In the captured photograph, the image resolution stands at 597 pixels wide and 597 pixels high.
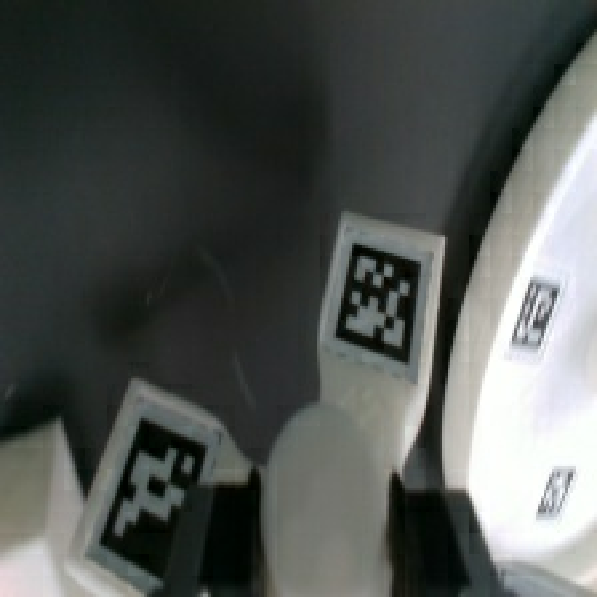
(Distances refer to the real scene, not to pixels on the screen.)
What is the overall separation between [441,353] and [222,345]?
96mm

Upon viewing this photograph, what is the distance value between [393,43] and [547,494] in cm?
17.9

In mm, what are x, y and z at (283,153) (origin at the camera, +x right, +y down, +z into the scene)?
(-6, -25, 135)

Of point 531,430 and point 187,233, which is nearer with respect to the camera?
point 187,233

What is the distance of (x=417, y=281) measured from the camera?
0.308ft

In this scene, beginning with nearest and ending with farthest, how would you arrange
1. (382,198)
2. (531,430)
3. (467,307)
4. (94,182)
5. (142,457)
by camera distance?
1. (142,457)
2. (94,182)
3. (382,198)
4. (467,307)
5. (531,430)

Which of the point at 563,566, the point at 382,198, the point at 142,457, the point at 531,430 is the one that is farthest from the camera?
the point at 563,566

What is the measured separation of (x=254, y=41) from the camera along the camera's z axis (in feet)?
0.404

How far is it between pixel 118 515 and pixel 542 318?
179 mm

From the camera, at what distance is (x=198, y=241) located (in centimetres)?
13.4

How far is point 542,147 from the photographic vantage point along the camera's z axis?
15.8 cm

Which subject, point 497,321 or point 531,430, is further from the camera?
point 531,430

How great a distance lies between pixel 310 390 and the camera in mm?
166

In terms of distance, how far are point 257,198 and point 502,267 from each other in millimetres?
96

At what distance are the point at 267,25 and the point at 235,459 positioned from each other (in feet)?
0.238

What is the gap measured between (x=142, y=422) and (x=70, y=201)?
5.2 cm

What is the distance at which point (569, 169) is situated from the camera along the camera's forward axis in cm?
15.1

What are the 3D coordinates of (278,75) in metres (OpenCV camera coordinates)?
(-0.007, -0.037, 0.128)

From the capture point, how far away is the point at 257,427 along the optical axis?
16.3 cm

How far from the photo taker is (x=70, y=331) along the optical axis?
0.129 meters

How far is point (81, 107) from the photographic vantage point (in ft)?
0.372

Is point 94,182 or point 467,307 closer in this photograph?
point 94,182

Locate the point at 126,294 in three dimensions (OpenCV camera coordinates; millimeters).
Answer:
(-55, 0, 131)
